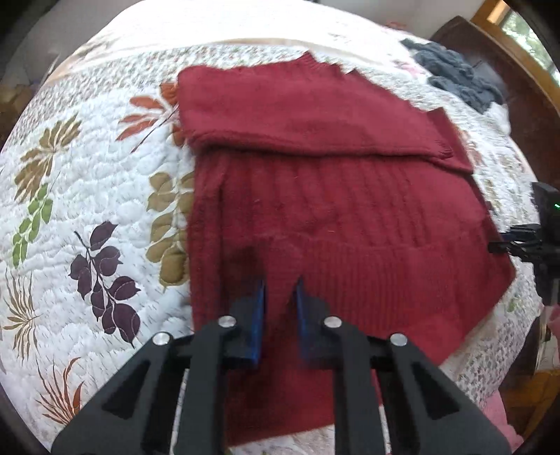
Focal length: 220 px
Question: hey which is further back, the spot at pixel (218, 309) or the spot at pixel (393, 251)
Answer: the spot at pixel (393, 251)

